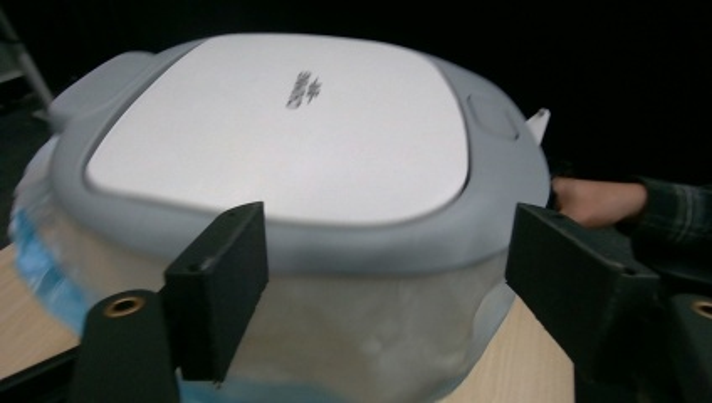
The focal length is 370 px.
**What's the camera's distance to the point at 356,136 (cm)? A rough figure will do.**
The camera is 16 cm from the point at 356,136.

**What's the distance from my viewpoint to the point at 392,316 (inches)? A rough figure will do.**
Maybe 5 in.

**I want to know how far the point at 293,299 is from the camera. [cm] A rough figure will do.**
Approximately 11 cm.

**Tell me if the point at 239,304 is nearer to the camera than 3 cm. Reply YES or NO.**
NO

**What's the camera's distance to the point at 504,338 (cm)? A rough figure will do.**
Roughly 36 cm from the viewpoint.

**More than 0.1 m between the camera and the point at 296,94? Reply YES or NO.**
YES

